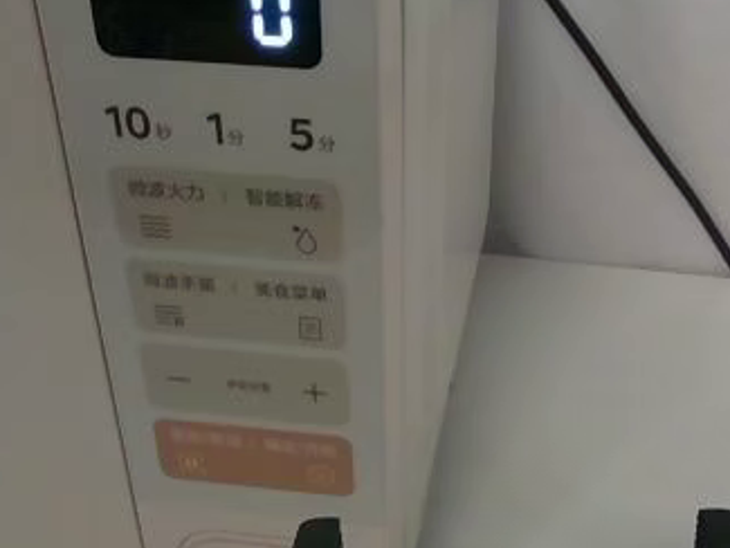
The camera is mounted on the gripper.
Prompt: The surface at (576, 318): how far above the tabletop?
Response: 0.0 cm

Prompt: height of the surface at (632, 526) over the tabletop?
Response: 0.0 cm

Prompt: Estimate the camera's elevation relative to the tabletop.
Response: 27.4 cm

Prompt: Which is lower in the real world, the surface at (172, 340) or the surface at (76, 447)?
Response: the surface at (76, 447)

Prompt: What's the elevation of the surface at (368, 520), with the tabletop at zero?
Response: 7.1 cm

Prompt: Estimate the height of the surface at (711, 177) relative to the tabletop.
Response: 6.3 cm

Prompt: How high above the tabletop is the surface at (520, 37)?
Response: 13.6 cm

